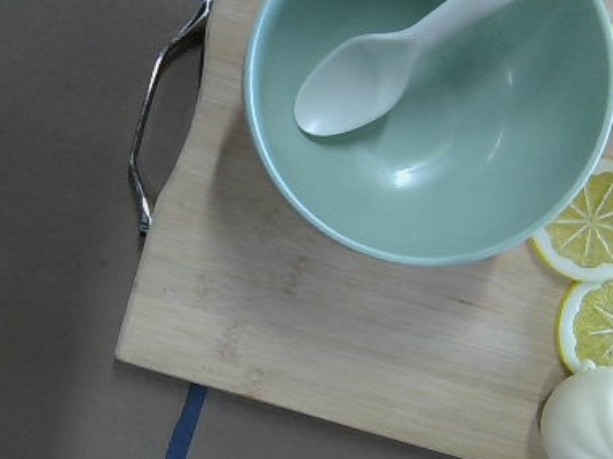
* **Euclidean distance the white plastic spoon at 353,89 to the round pale green bowl at 466,161 (meters):** 0.058
* **Euclidean distance the wooden cutting board at 243,318 to the surface at 177,212 (meters):** 0.059
* **Euclidean distance the surface at 164,74 to the surface at 567,379 (meters):** 0.238
* **Euclidean distance the surface at 108,186 to the surface at 77,162 (meters):** 0.018
